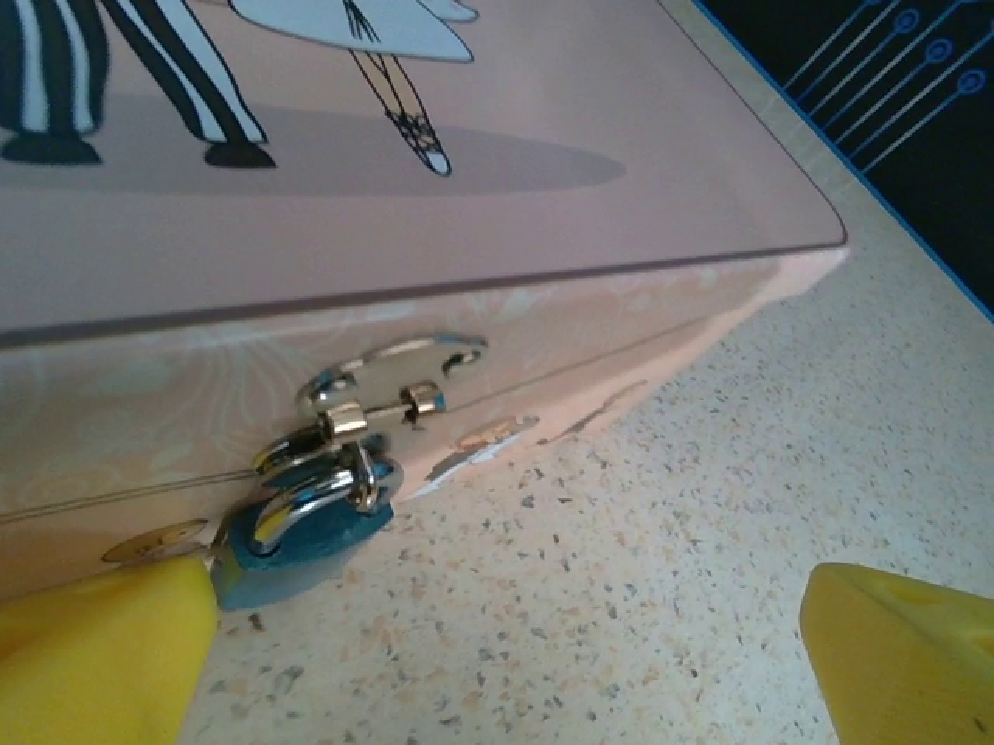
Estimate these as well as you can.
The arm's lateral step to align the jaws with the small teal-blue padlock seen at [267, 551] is 3.6 centimeters to the left.
